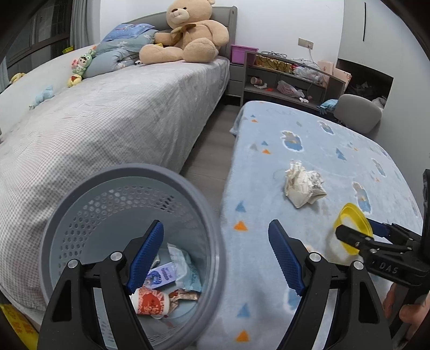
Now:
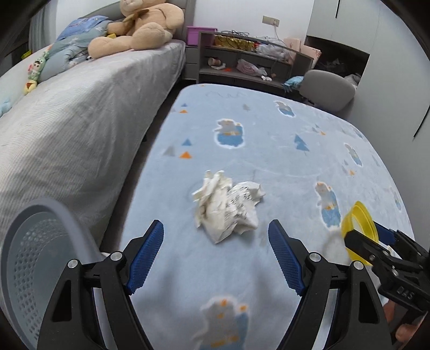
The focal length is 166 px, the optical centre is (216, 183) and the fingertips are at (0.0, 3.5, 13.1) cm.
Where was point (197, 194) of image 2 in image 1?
[286, 172]
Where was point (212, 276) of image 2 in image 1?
[297, 229]
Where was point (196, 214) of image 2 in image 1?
[283, 188]
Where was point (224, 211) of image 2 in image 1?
[306, 183]
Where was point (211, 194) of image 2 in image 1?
[298, 172]
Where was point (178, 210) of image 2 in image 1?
[270, 186]
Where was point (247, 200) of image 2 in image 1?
[318, 179]
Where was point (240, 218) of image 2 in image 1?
[316, 188]
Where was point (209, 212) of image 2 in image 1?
[296, 184]
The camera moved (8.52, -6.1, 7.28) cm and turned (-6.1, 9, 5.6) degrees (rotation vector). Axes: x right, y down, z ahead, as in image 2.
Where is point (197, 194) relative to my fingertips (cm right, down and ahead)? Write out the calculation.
In image 1: (286, 172)
Lens distortion: too large to triangulate
Depth ≈ 16.5 cm
Right of the camera = (x − centre x) × depth ÷ focal length = (197 − 216) × 16.5 ÷ 166 = -1.9 cm
Down from the camera = (y − centre y) × depth ÷ focal length = (194 − 183) × 16.5 ÷ 166 = 1.1 cm
From the fingertips = (right, down, depth) − fingertips = (-1.9, 1.1, 16.5) − (0.0, 3.5, 13.1) = (-1.9, -2.4, 3.4) cm
Between the fingers? no
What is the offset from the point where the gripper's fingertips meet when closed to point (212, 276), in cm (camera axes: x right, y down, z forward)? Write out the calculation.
In image 1: (297, 229)
Lens distortion: too large to triangulate
Depth ≈ 14.6 cm
Right of the camera ≈ -0.4 cm
Down from the camera ≈ 9.1 cm
From the fingertips = (right, down, depth) − fingertips = (-0.4, 9.1, 14.6) − (0.0, 3.5, 13.1) = (-0.4, 5.6, 1.5) cm
Between the fingers? no
